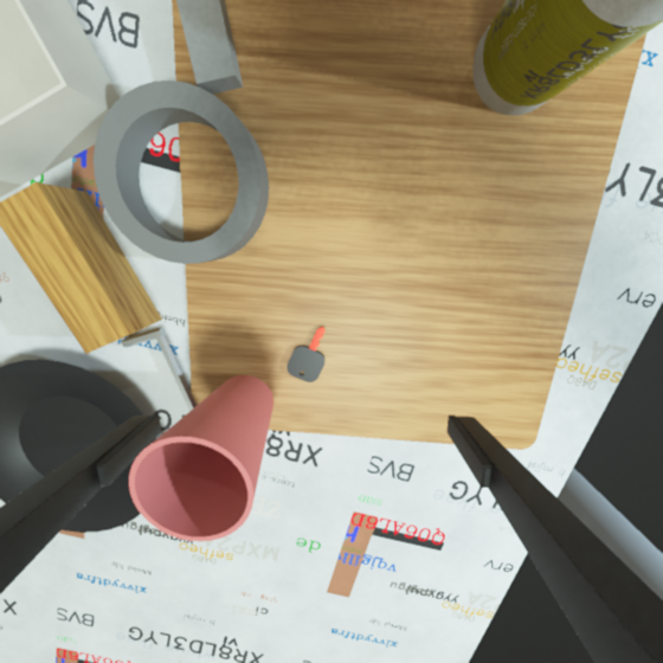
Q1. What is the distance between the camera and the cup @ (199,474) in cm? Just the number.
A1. 21.1

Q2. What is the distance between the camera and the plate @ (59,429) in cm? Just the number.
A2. 27.4

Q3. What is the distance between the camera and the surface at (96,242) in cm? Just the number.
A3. 21.5

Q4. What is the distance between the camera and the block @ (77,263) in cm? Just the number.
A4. 20.0

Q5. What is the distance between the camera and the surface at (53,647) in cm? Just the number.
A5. 35.1

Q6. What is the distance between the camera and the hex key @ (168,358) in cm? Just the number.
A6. 25.0

